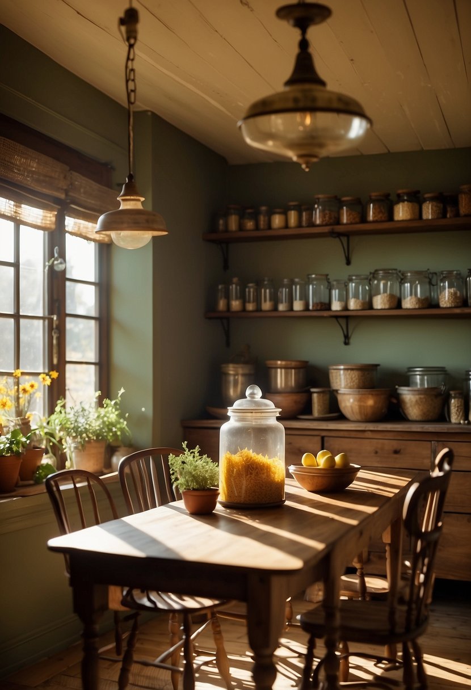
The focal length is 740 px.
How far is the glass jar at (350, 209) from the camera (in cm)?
451.2
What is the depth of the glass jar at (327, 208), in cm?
455.1
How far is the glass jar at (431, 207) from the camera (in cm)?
434.8
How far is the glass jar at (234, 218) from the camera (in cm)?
477.3
